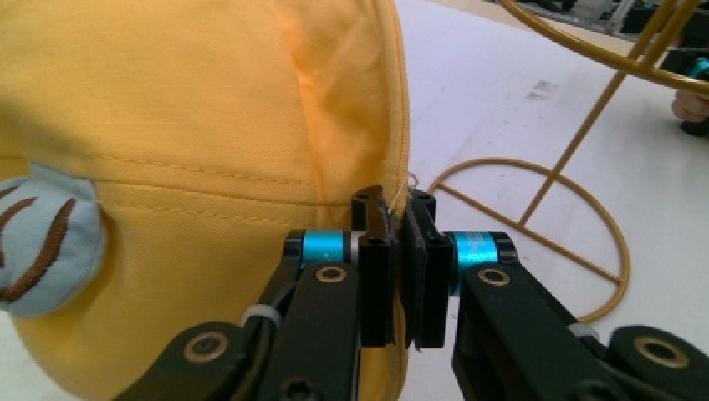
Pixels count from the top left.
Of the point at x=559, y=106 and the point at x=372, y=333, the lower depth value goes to the point at x=372, y=333.
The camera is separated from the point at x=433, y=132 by three hundred sixty-seven millimetres.
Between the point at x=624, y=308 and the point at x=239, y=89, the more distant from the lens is the point at x=624, y=308.
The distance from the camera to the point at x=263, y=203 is one hundred eleven millimetres.
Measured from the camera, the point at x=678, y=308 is two hundred fifty-four millimetres away.
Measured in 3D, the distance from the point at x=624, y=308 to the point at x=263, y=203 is two hundred seventy millimetres.
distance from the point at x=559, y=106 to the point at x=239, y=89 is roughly three hundred ninety-four millimetres
